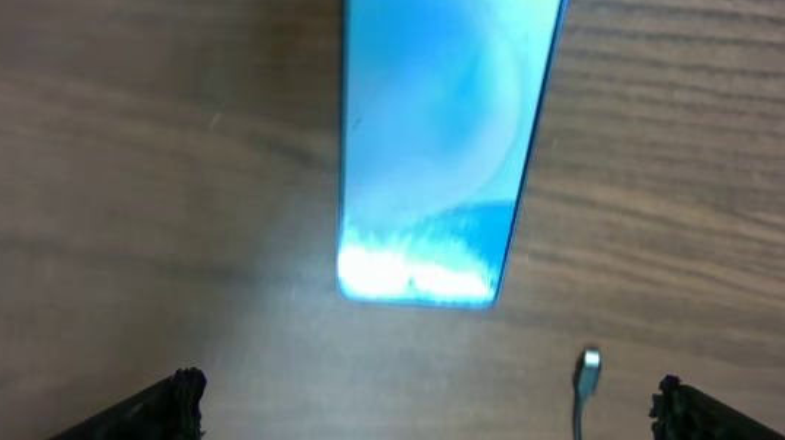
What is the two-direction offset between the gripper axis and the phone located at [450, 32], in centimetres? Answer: 0.5 centimetres right and 6.4 centimetres up.
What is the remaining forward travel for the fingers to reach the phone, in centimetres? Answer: Approximately 10.7 centimetres.
